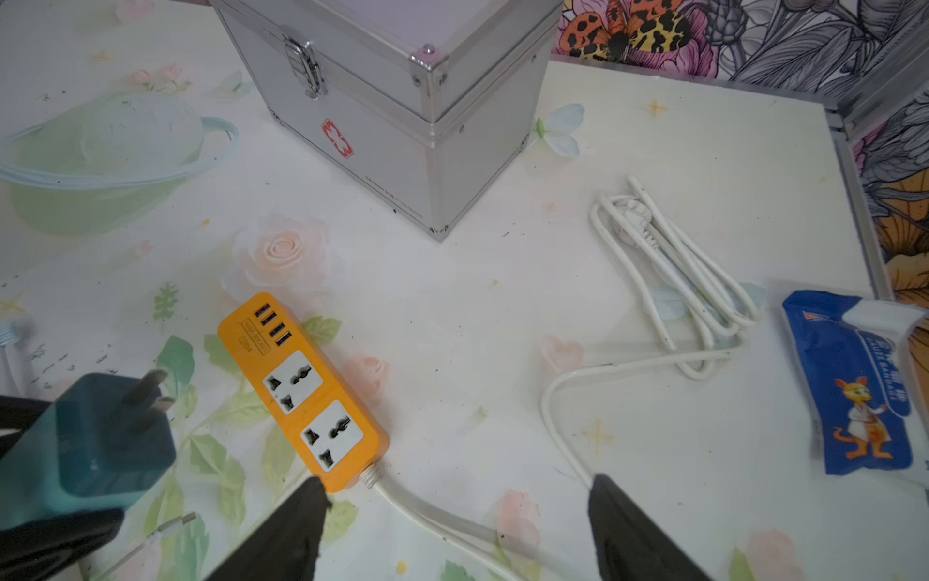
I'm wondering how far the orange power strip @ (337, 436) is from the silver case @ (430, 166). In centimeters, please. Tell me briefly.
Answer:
Just about 19.6 cm.
